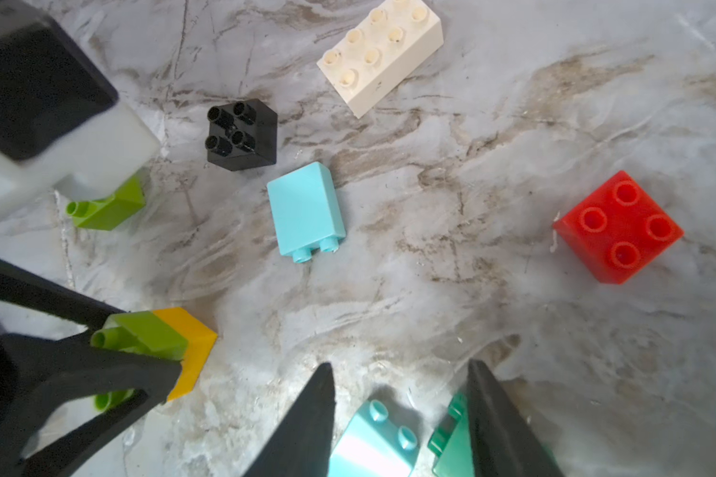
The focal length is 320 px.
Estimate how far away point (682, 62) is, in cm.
15.4
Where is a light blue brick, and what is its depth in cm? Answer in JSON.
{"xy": [372, 450], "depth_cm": 13.8}
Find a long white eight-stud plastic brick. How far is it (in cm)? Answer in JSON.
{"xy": [379, 48], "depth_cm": 17.0}
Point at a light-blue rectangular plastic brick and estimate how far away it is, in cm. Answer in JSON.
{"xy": [305, 209], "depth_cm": 16.6}
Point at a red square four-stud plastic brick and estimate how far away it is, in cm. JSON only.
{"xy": [618, 227], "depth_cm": 12.8}
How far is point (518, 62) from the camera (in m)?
0.173
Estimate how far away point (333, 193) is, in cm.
17.7
